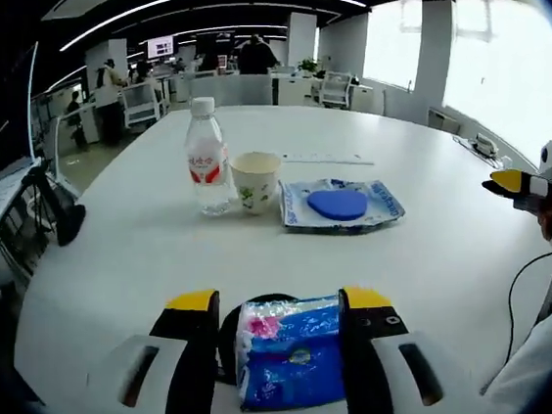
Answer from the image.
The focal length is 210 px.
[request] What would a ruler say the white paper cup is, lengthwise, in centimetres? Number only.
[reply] 9.3
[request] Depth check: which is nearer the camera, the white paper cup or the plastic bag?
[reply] plastic bag
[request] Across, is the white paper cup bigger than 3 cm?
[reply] Yes.
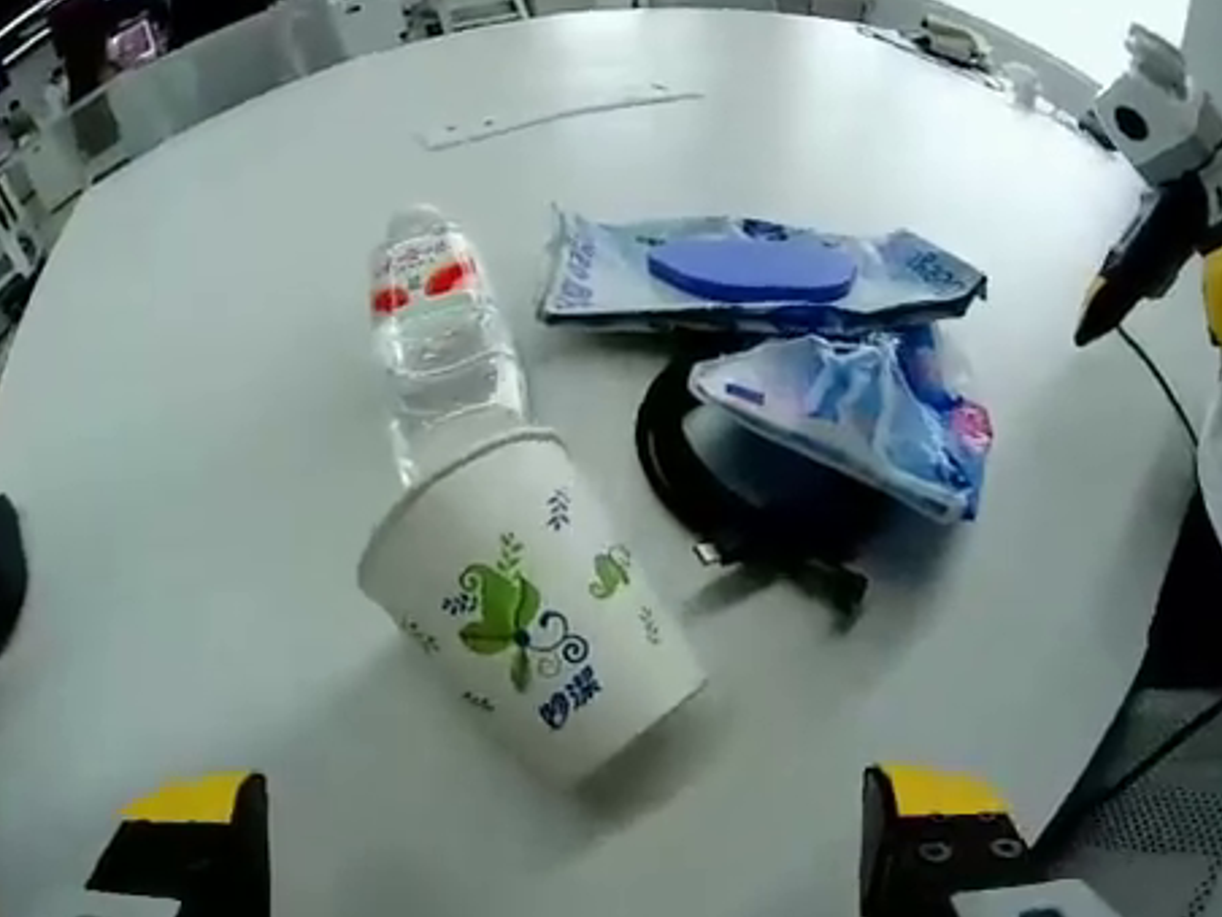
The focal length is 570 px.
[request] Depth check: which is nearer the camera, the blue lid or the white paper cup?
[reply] white paper cup
